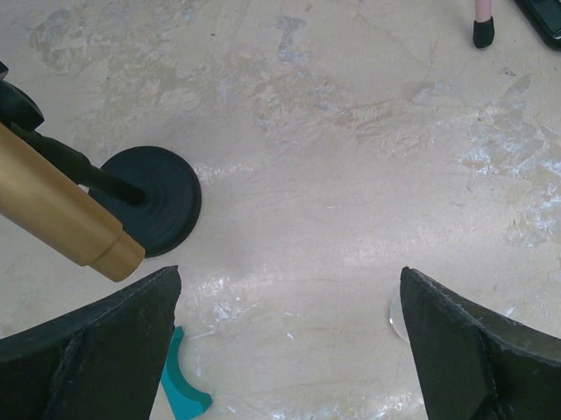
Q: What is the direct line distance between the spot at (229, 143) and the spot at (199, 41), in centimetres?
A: 12.1
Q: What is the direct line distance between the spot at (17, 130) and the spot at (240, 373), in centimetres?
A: 25.2
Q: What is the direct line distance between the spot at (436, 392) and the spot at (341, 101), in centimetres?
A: 31.8
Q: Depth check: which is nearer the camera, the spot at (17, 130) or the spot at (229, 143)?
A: spot at (17, 130)
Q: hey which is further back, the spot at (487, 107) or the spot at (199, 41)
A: spot at (199, 41)
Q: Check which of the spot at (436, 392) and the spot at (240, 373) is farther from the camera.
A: spot at (240, 373)
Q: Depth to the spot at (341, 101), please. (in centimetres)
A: 37.7
